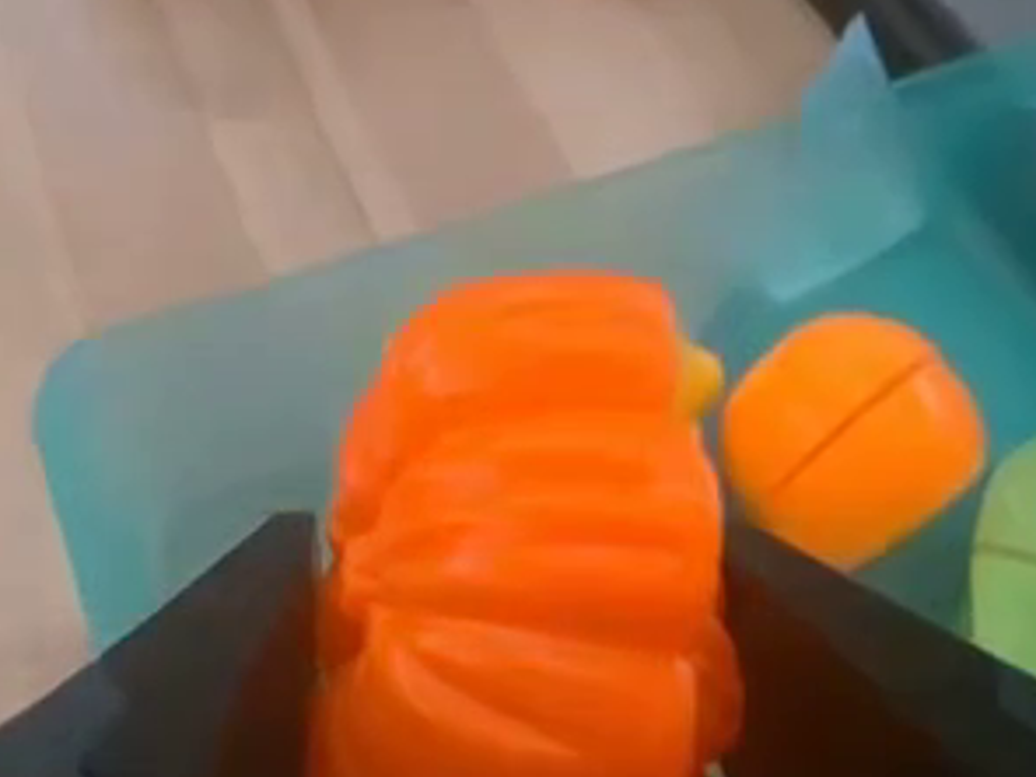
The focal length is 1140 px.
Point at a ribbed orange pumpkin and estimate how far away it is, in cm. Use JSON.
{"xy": [526, 719], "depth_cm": 8.3}
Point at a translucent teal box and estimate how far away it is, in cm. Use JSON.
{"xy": [1016, 204], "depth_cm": 29.3}
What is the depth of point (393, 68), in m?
0.345
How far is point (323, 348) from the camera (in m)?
0.247
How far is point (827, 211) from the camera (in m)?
0.286
